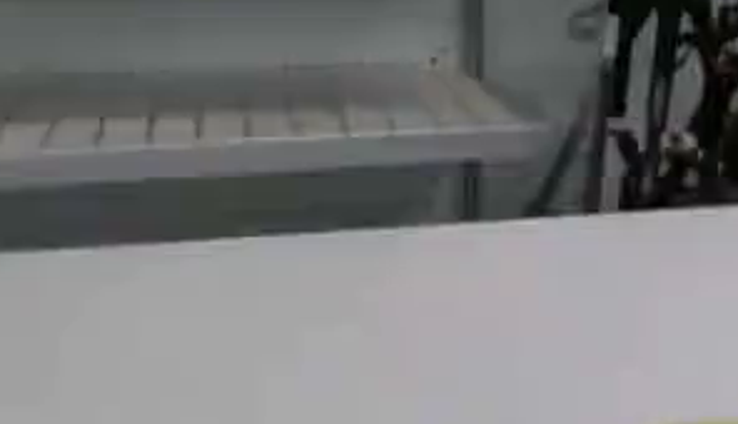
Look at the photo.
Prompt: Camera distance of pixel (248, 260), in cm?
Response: 50.5 centimeters

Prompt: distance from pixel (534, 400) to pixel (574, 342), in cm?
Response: 5.9 centimeters

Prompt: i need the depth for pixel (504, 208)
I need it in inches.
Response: 58.2 inches

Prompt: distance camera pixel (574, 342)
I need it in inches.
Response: 16.0 inches

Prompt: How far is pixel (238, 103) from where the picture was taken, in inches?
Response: 43.3 inches

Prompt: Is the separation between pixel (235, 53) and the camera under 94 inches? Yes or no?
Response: yes

